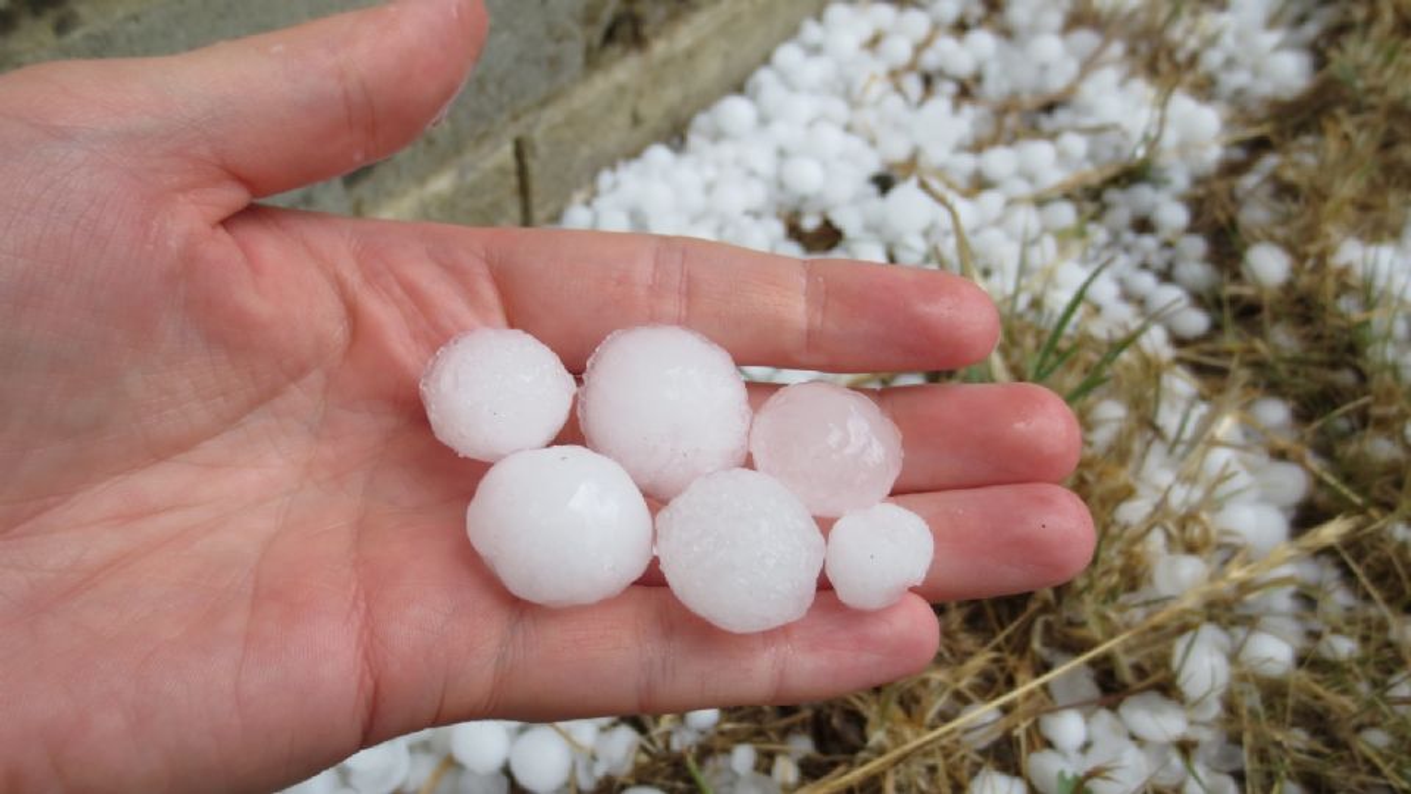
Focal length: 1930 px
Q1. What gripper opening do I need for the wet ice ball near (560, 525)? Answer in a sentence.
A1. The wet ice ball near (560, 525) measures 2.4 centimetres across.

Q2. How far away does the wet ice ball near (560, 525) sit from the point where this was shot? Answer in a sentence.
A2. The depth of the wet ice ball near (560, 525) is 24.8 centimetres.

